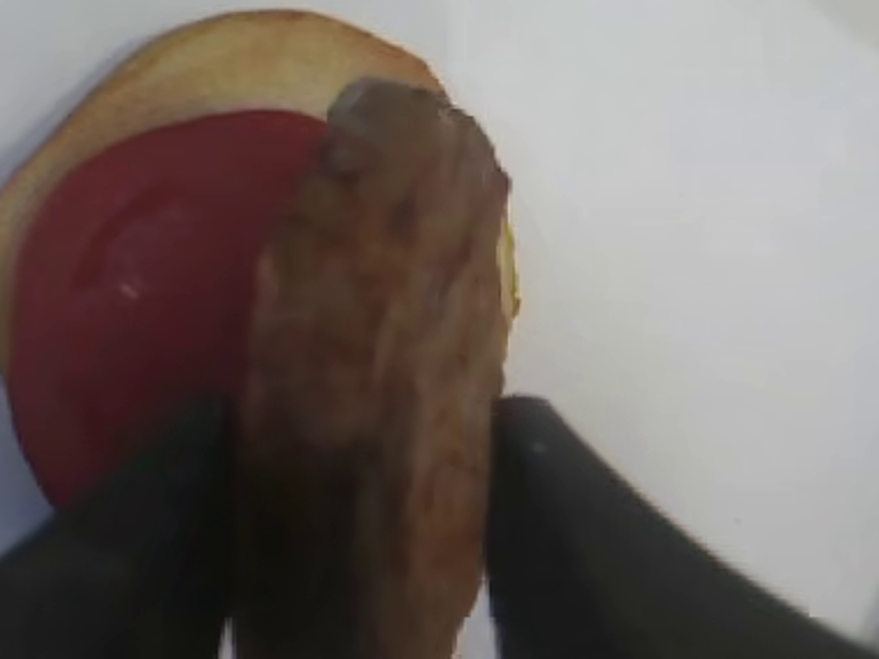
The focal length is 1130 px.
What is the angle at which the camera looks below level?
74°
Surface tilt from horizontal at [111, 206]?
4°
